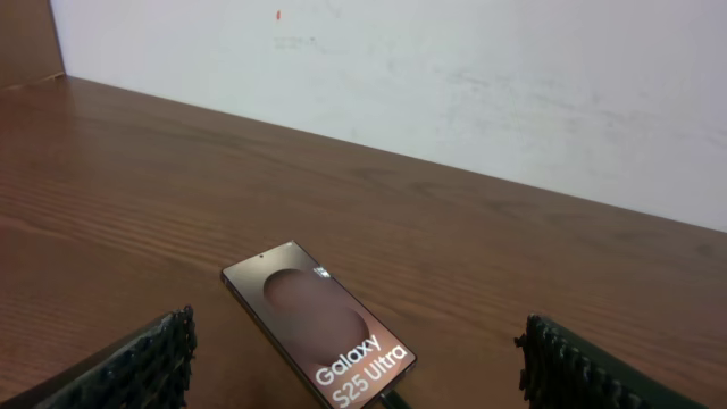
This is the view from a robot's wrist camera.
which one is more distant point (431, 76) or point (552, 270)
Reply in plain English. Point (431, 76).
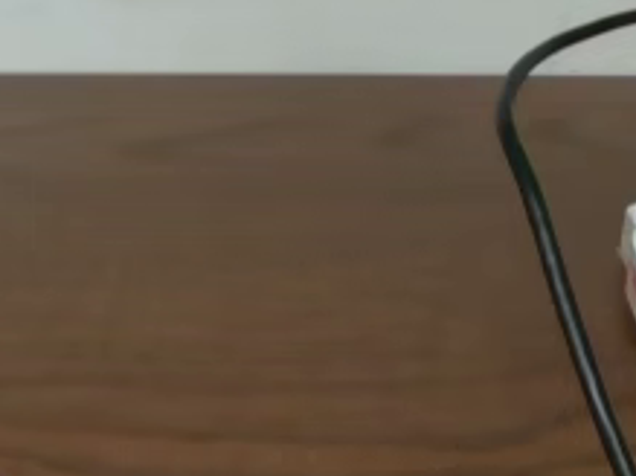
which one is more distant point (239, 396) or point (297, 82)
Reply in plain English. Point (297, 82).
